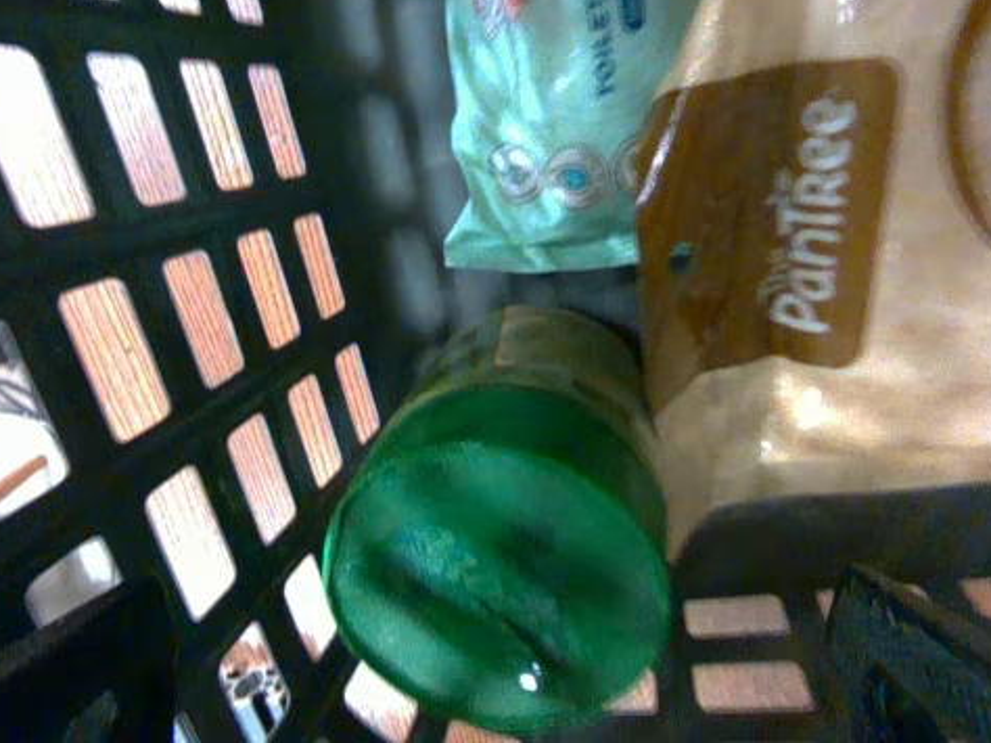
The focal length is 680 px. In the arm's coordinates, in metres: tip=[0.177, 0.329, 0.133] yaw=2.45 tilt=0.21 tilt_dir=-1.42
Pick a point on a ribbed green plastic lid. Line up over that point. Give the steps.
Ribbed green plastic lid: pixel (498, 578)
Spot straight below the gripper: (517, 531)
Error right in the image ≈ -0.004 m
Error up in the image ≈ -0.010 m
Image right, in the arm's axes = (cos(yaw), sin(yaw)) = (cos(2.45), sin(2.45)) = (-0.770, 0.638)
Image up, in the arm's axes = (-sin(yaw), cos(yaw)) = (-0.638, -0.770)
Move = error right × image right + error up × image up = -0.004 × (-0.770, 0.638) + (-0.010) × (-0.638, -0.770) = (0.009, 0.005) m
Target = tip + move = (0.177, 0.329) + (0.009, 0.005) = (0.186, 0.334) m
Length of the move = √(0.009² + 0.005²) = 0.010 m
Lined up to begin with (within 0.02 m)? 0.010 < 0.02, so yes
